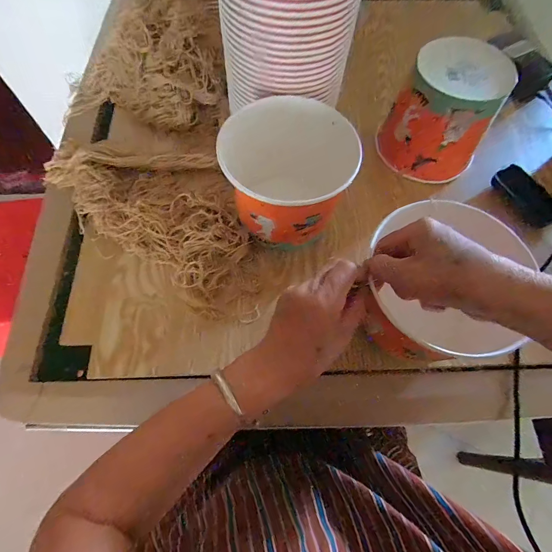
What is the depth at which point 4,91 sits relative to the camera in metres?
0.98

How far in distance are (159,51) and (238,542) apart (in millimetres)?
612

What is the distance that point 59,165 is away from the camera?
50.3cm

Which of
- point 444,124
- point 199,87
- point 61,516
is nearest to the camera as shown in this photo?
point 61,516

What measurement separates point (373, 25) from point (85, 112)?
88.3 cm

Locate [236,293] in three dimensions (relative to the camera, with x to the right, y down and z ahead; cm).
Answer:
(-5.4, 2.3, 43.6)

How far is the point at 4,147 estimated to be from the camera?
1.01m

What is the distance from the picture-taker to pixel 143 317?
42.9 centimetres

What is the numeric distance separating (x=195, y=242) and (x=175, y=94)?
9.93 inches

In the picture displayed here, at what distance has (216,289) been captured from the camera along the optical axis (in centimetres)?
42.7

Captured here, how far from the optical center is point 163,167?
19.65 inches

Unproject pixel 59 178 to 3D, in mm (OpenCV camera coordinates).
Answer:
(-334, -150, 497)

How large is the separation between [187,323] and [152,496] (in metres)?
0.19

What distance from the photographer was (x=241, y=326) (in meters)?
0.42

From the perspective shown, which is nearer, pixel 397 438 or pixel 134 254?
pixel 397 438

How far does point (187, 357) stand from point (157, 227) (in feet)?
0.61

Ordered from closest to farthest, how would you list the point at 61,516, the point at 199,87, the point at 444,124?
the point at 61,516
the point at 444,124
the point at 199,87

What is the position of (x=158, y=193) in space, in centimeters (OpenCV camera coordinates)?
(-17.7, -12.3, 48.6)

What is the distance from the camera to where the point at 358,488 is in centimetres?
32.9

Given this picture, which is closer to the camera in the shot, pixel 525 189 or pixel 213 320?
pixel 213 320

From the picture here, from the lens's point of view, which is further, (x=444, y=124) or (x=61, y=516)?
(x=444, y=124)

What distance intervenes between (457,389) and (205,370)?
1.050 ft

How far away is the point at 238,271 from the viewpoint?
0.44m
